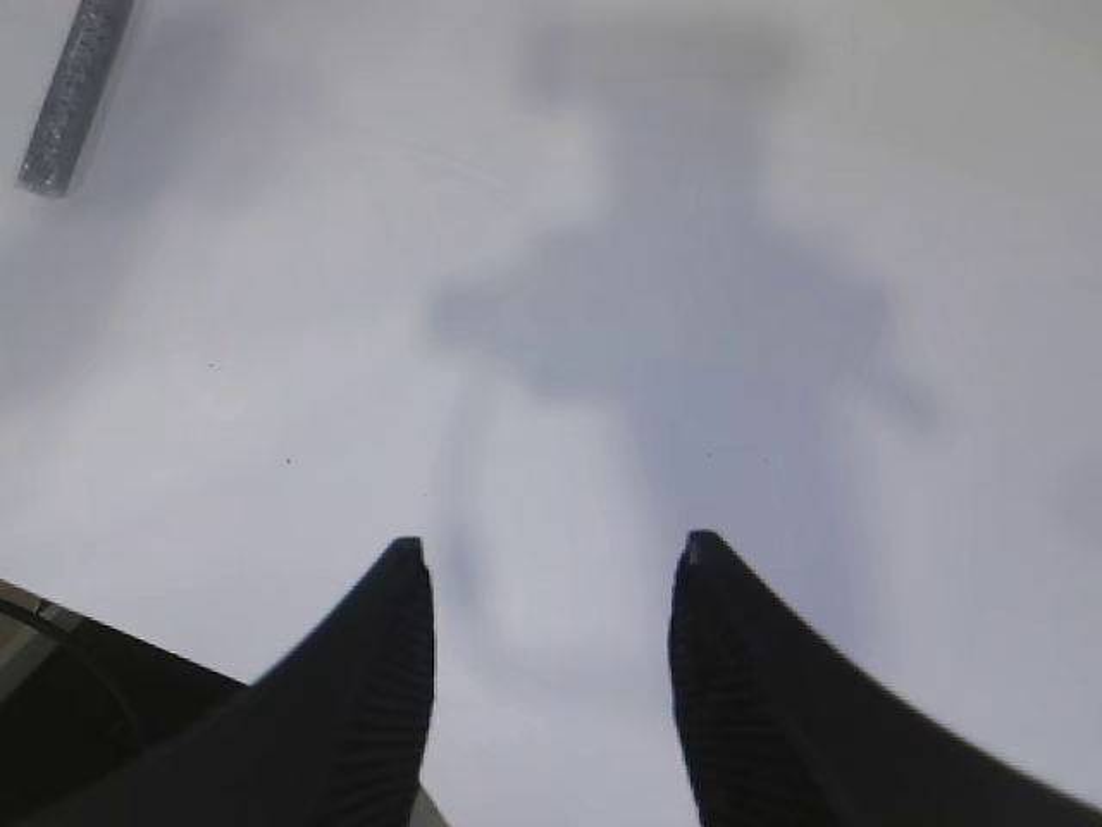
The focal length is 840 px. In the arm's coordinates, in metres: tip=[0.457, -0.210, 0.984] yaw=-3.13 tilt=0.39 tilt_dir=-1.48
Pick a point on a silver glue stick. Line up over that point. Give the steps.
Silver glue stick: pixel (73, 95)
Going straight down, the gripper lands at: (554, 428)
Gap right in the image ≈ -0.184 m
Gap up in the image ≈ 0.126 m
Image right, in the arm's axes = (cos(yaw), sin(yaw)) = (cos(-3.13), sin(-3.13)) = (-1.000, -0.012)
Image up, in the arm's axes = (-sin(yaw), cos(yaw)) = (0.012, -1.000)
Move = gap right × image right + gap up × image up = -0.184 × (-1.000, -0.012) + 0.126 × (0.012, -1.000) = (0.186, -0.124) m
New position = tip + move = (0.457, -0.210) + (0.186, -0.124) = (0.643, -0.334) m
Distance to move = √(0.186² + (-0.124)²) = 0.224 m
Lined up to begin with (within 0.02 m)? 0.224 ≥ 0.02, so no
